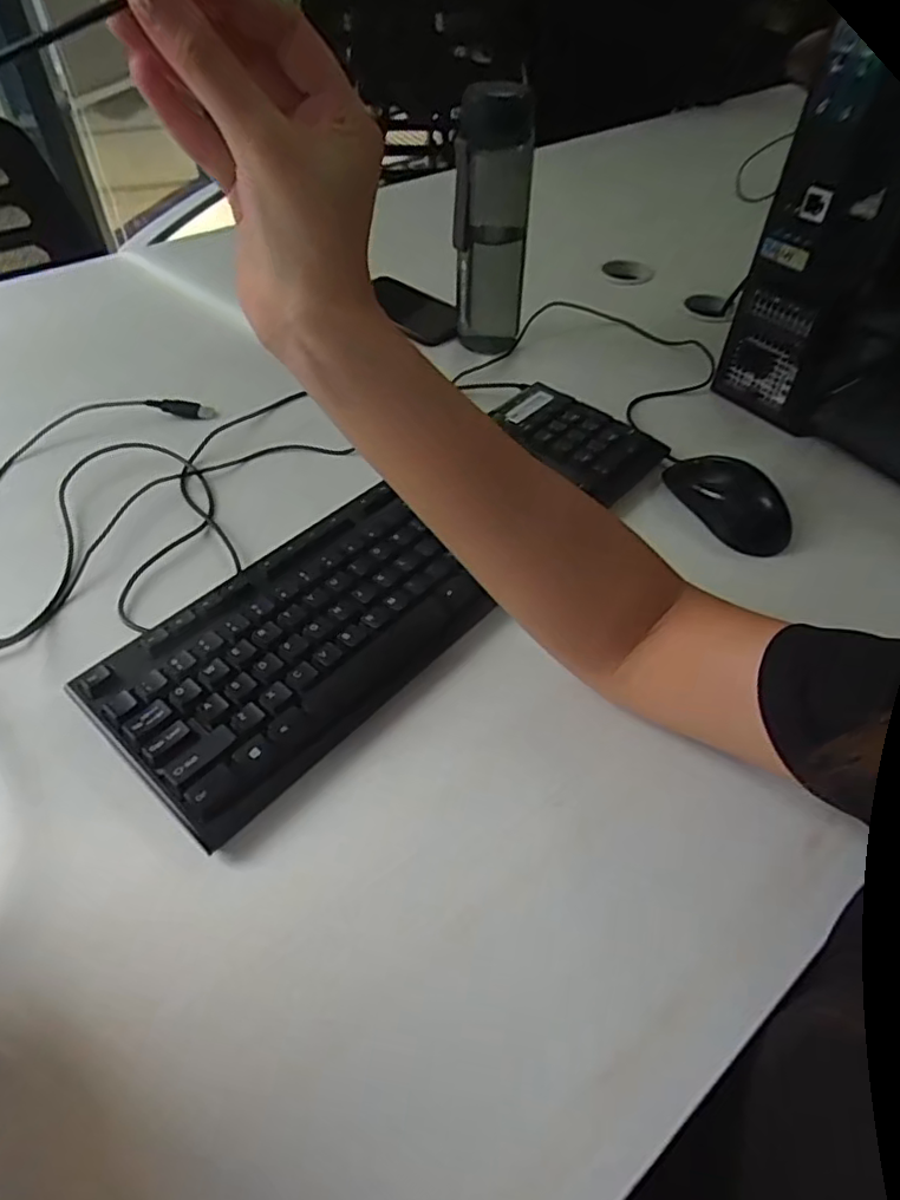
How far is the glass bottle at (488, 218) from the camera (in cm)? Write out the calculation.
Endpoints: (498, 81), (486, 354)
Physical size ≈ 24.7 cm
Size in the image = √((498 − 486)² + (354 − 81)²) = 273 px
Focal length ≈ 680 px
Depth = focal length × physical size ÷ size in the image = 680 × 24.7 ÷ 273 = 61.5 cm
